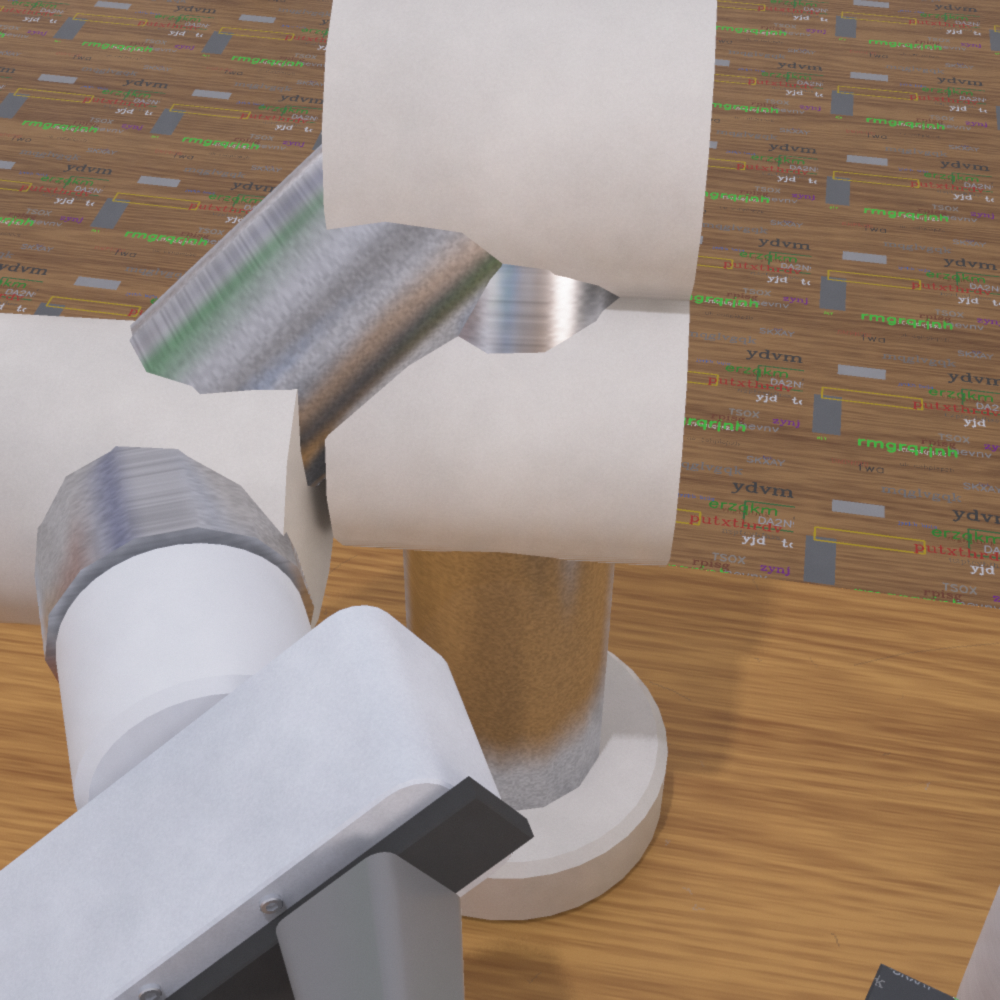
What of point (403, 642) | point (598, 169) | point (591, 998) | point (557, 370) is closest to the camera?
point (403, 642)

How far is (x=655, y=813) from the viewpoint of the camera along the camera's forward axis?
60.3 cm

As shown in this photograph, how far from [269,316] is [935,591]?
1243 mm

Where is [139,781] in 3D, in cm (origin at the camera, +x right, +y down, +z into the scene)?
(-8.3, 6.5, 37.5)

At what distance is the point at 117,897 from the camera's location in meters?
0.36

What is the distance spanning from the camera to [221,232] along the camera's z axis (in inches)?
79.03

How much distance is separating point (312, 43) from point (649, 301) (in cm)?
201.5

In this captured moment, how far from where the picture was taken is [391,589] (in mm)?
712

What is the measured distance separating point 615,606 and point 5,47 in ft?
6.35

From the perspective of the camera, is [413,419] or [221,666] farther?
[413,419]

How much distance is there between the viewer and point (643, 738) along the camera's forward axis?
609mm

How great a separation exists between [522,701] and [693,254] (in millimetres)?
177

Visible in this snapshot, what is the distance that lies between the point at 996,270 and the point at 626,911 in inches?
60.55

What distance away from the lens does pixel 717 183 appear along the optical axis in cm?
209.8

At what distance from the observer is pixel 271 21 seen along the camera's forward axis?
2405 millimetres

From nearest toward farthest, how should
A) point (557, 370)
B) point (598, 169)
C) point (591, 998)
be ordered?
point (598, 169) → point (557, 370) → point (591, 998)

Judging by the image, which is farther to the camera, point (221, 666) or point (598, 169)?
point (598, 169)

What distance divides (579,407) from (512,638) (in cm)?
9.9

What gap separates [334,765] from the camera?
1.117 ft

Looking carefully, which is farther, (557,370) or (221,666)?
(557,370)

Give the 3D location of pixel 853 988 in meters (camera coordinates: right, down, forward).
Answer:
(0.125, 0.173, 0.574)

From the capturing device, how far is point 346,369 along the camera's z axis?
1.463ft

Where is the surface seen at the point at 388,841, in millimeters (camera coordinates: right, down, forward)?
(-23, 70, 334)
